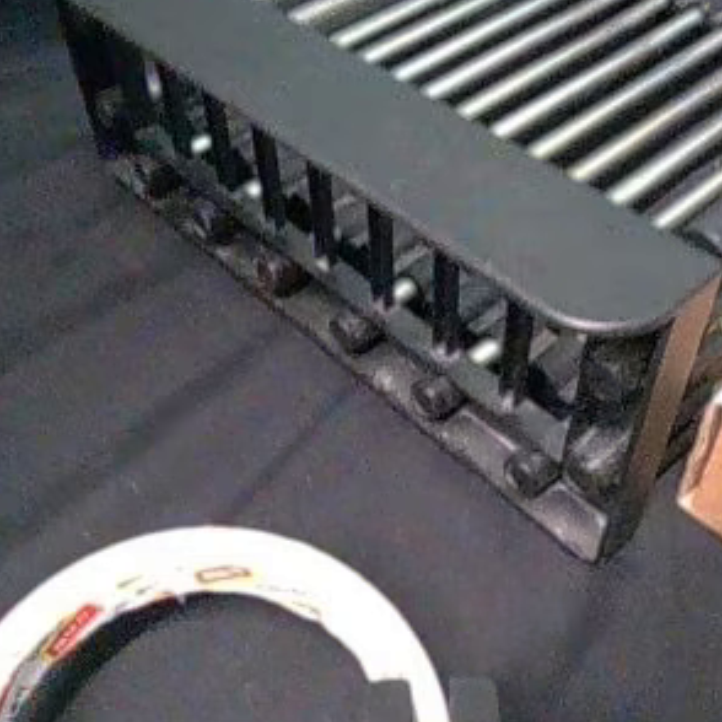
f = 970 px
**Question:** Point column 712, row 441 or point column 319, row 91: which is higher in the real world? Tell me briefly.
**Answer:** Of point column 712, row 441 and point column 319, row 91, point column 319, row 91 is higher.

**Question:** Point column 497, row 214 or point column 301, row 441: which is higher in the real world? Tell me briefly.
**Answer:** The one that's higher is point column 497, row 214.

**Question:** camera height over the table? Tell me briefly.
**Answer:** The camera is 19.6 centimetres above the table.

